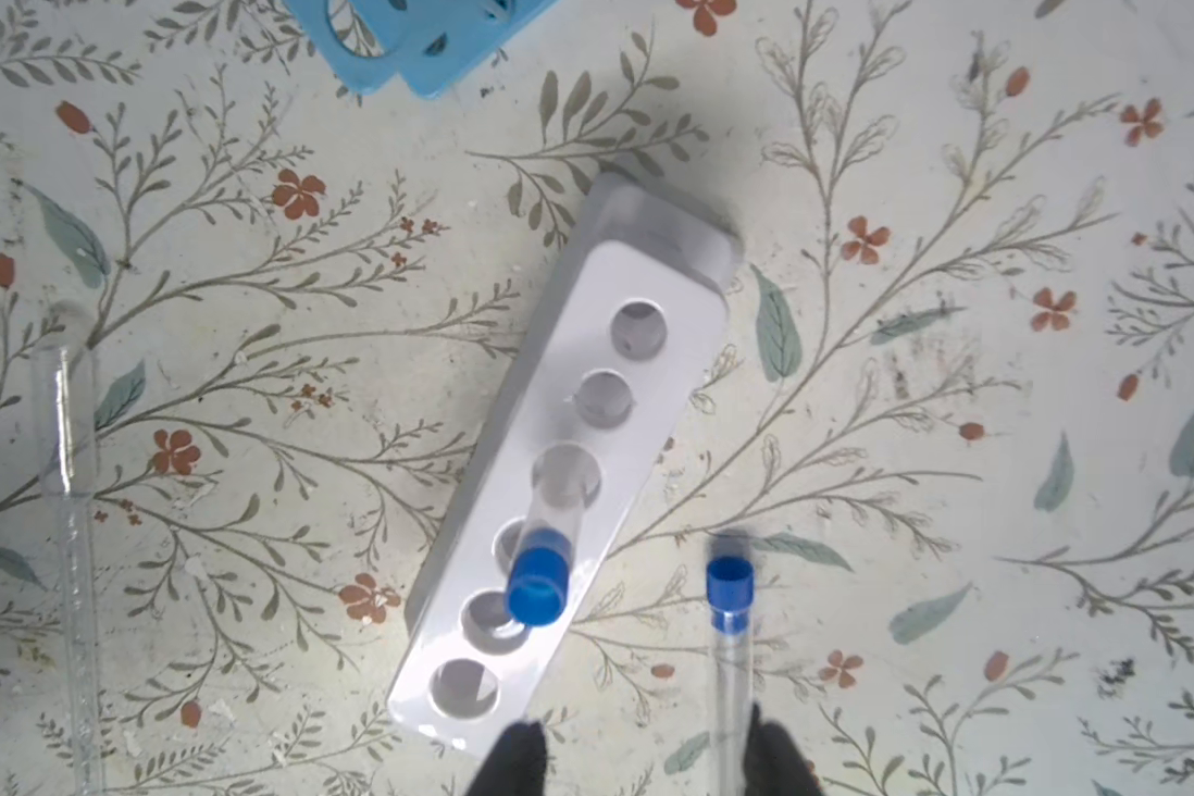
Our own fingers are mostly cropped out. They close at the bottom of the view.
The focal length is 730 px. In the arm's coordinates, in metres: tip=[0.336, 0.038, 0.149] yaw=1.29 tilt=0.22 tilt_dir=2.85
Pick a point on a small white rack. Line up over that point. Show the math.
Small white rack: pixel (545, 487)
Going straight down, the gripper lands at: (637, 465)
Gap right in the image ≈ -0.022 m
Gap up in the image ≈ -0.005 m
Image right, in the arm's axes = (cos(yaw), sin(yaw)) = (cos(1.29), sin(1.29)) = (0.277, 0.961)
Image up, in the arm's axes = (-sin(yaw), cos(yaw)) = (-0.961, 0.277)
Move = gap right × image right + gap up × image up = -0.022 × (0.277, 0.961) + (-0.005) × (-0.961, 0.277) = (-0.001, -0.023) m
Goal = tip + move = (0.336, 0.038) + (-0.001, -0.023) = (0.335, 0.015) m
Distance to move = √((-0.001)² + (-0.023)²) = 0.023 m
Lined up already (within 0.02 m)? 0.023 ≥ 0.02, so no
